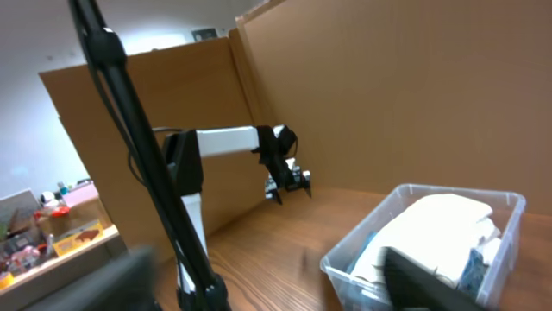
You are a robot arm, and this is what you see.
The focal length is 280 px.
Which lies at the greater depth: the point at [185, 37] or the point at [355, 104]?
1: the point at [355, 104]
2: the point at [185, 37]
2
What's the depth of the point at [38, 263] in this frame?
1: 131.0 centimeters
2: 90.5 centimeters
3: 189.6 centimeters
3
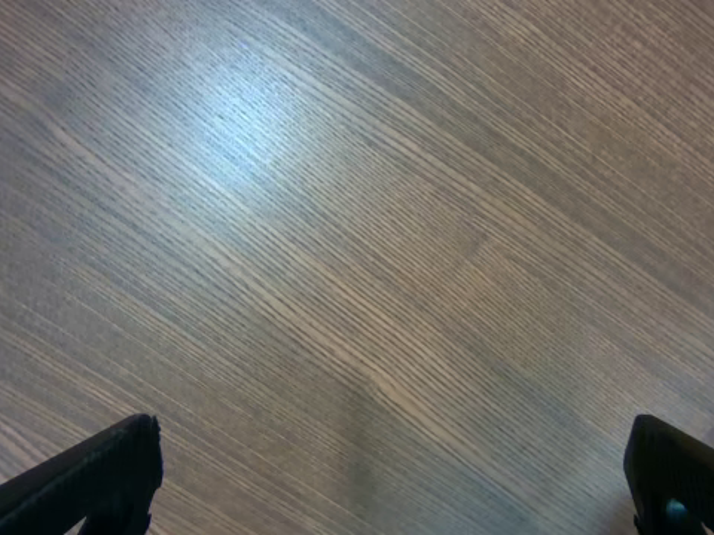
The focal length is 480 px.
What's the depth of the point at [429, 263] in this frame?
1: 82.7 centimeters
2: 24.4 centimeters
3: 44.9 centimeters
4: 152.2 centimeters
2
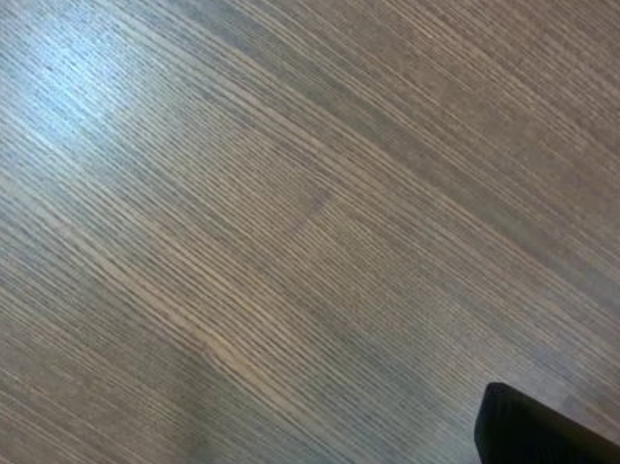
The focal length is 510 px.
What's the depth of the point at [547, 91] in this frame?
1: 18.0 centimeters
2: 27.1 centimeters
2
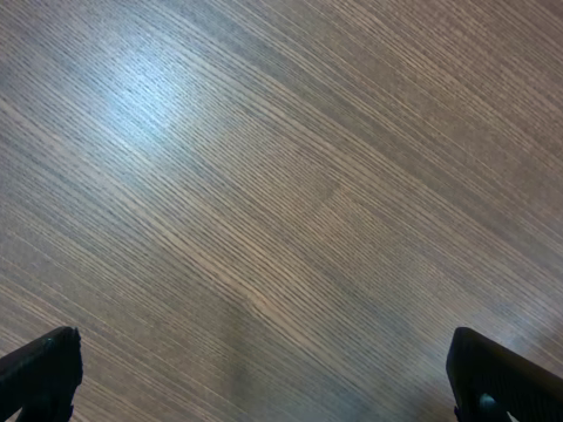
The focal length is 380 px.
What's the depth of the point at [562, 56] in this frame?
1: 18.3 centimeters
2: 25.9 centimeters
2
